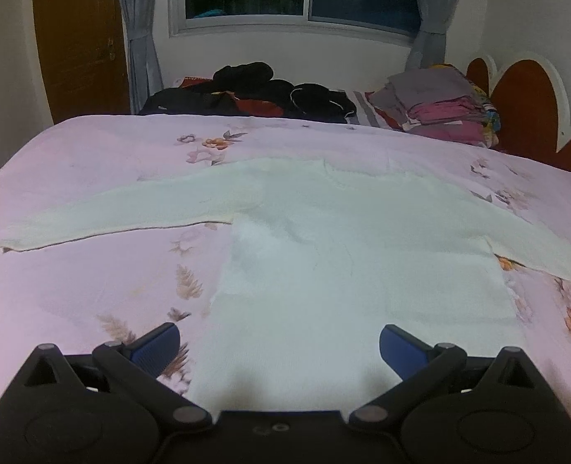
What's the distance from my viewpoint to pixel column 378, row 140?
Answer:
It's 0.621 m away.
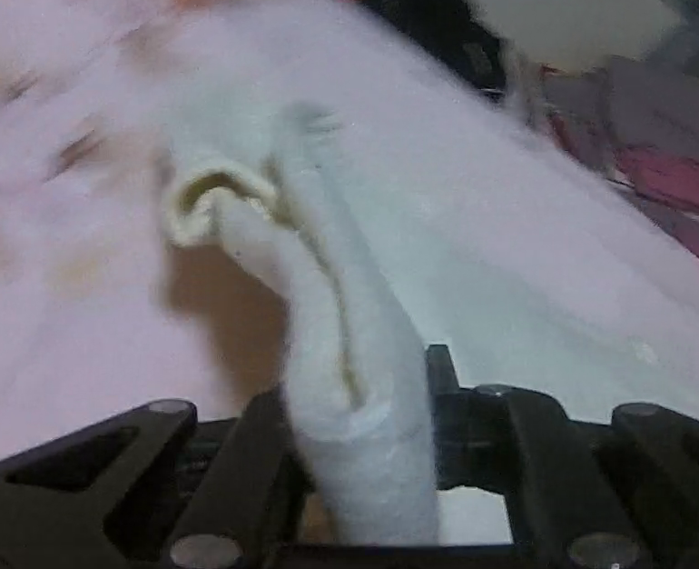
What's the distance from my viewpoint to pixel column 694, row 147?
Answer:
It's 1.369 m away.
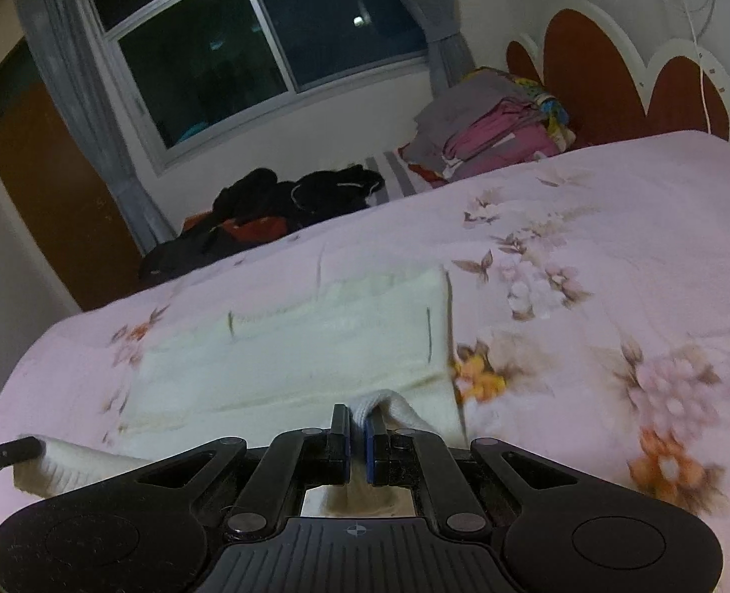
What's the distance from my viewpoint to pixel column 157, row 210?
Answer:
It's 1.920 m away.
